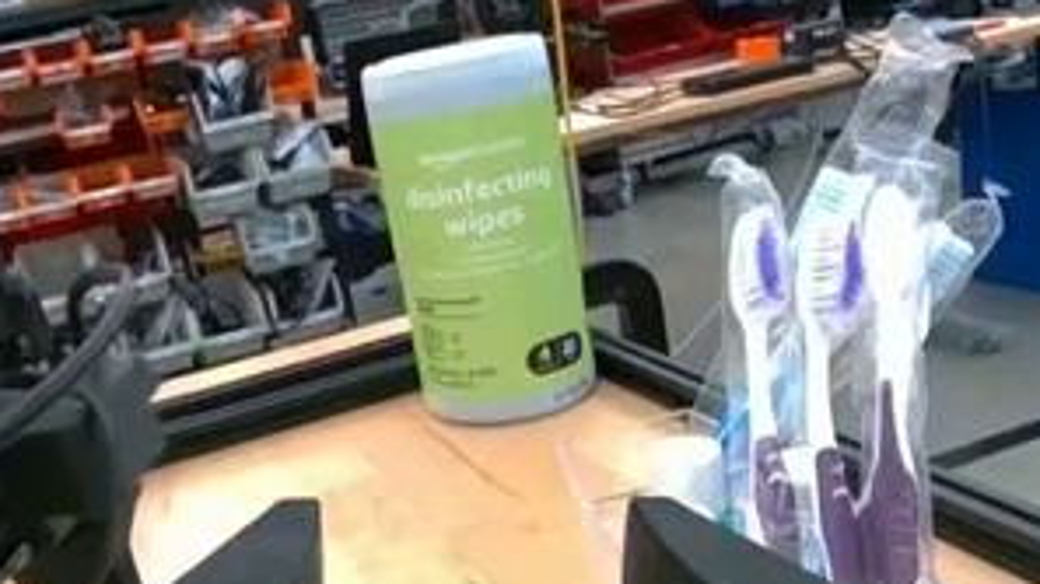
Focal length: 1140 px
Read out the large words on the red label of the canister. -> The label is green; it says "disinfecting wipes".
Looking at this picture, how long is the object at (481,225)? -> 21.4 cm.
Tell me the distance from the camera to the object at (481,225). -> 62.5 cm.
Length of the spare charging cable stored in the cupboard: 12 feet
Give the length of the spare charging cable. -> 12 feet
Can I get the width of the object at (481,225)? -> 11.1 cm.
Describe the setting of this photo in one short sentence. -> It is a cluttered workshop with parts bins and workbenches.
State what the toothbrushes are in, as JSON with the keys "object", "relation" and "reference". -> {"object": "toothbrushes", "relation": "in", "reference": "clear plastic wrappers"}
